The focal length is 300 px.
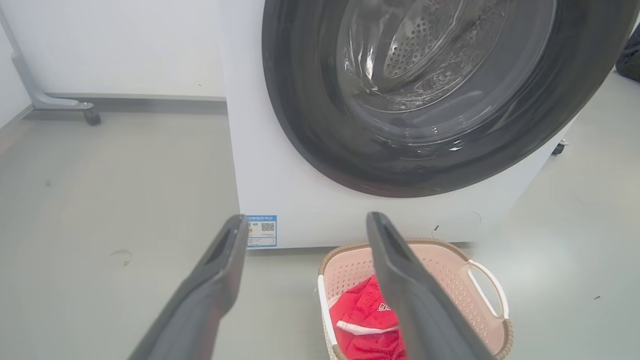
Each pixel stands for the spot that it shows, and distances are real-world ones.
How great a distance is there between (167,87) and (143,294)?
78.7 cm

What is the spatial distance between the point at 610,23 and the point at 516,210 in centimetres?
66.0

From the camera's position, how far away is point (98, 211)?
29.62 inches

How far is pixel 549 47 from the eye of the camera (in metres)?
0.392

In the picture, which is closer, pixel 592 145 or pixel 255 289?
pixel 255 289

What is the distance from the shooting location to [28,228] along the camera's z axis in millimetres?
687

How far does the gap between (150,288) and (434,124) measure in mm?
641

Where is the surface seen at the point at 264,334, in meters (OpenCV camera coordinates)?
(-0.107, 0.298, 0.551)

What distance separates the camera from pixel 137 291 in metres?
0.596

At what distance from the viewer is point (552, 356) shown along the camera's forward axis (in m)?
0.566

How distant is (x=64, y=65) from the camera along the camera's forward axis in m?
0.988

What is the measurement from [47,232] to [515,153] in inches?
39.88

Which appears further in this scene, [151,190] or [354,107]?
[151,190]

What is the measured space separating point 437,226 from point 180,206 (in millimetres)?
658

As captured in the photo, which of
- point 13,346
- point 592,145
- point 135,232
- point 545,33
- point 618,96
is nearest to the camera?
point 545,33

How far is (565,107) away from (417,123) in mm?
200

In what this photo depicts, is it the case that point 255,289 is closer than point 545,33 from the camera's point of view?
No

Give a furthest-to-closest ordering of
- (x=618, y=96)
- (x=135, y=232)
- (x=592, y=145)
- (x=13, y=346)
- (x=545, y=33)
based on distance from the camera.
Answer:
(x=618, y=96)
(x=592, y=145)
(x=135, y=232)
(x=13, y=346)
(x=545, y=33)

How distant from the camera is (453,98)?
19.02 inches

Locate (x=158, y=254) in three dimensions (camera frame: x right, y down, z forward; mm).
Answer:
(-378, 173, 672)

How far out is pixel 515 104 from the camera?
437mm

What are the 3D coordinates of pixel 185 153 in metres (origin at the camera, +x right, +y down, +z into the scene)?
(-0.446, -0.087, 0.981)

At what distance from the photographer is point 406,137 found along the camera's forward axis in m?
0.499
